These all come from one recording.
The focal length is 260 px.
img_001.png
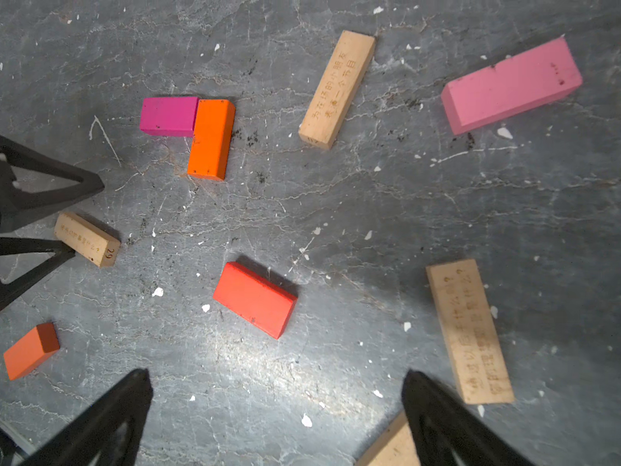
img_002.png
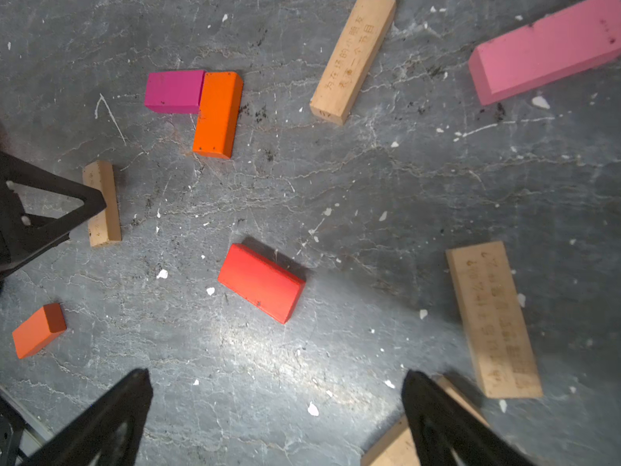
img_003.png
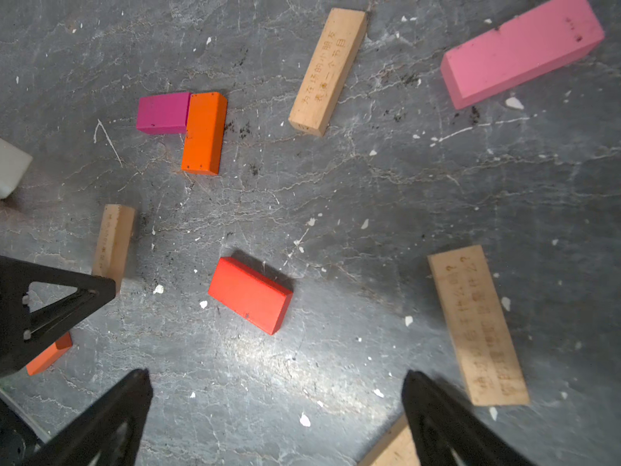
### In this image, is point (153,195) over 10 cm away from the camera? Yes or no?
Yes.

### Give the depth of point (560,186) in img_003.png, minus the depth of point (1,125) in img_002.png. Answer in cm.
-13.6 cm.

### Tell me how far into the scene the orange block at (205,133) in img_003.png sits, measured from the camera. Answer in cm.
~20.4 cm.

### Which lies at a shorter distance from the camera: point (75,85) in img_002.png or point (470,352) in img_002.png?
Point (470,352) in img_002.png.

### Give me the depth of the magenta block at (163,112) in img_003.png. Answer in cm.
~21.7 cm.

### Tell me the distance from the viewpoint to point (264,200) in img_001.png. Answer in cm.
~21.1 cm.

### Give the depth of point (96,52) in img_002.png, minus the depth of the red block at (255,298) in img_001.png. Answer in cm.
6.3 cm.

